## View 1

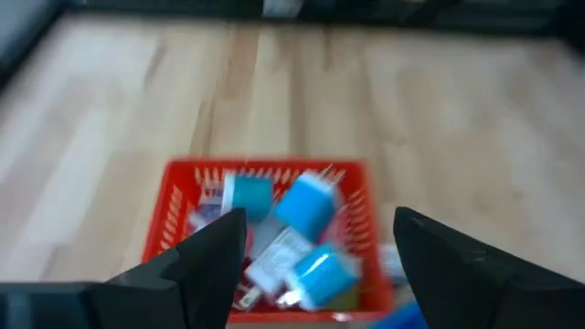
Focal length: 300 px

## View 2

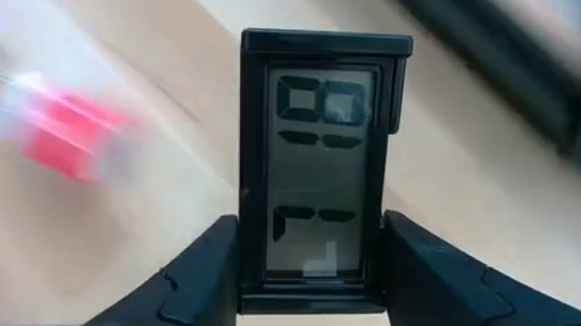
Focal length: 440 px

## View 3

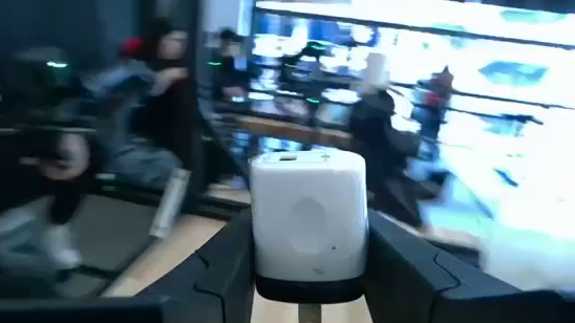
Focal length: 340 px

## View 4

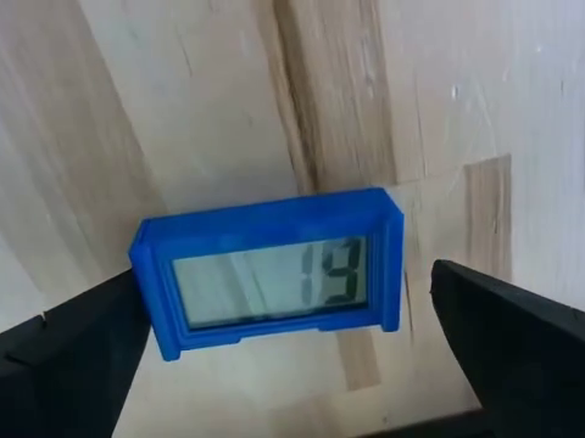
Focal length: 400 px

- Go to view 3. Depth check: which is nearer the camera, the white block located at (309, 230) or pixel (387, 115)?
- The white block located at (309, 230)
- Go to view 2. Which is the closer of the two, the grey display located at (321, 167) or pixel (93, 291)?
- The grey display located at (321, 167)
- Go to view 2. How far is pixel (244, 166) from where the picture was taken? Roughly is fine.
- 10cm
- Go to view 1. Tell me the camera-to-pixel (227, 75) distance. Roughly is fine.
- 36cm
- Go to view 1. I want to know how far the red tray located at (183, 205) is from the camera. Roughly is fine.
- 22cm
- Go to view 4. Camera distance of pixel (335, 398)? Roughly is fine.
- 14cm
